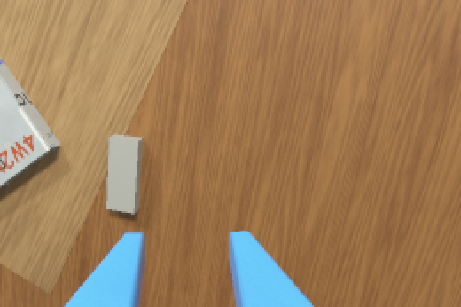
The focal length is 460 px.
what's the side-to-side gap from the fingers to the block at (125,173)
[cm] Round it. Tell me briefly. Answer: Estimate: 5 centimetres left.
How far must the arm move sideways so the gripper is aligned with the point at (229,153), in cm? Round it. Tell me briefly. Answer: Around 3 centimetres right.
Distance, please: fingertips to the point at (257,86). [cm] Round it. Tell me briefly. Answer: 25 centimetres.
is the point at (311,94) left of the jaws Answer: no
Given the gripper's current pointing direction, how far ahead of the fingertips is the block at (125,173), in cm? Round it. Tell me briefly. Answer: Roughly 24 centimetres ahead of the tips.
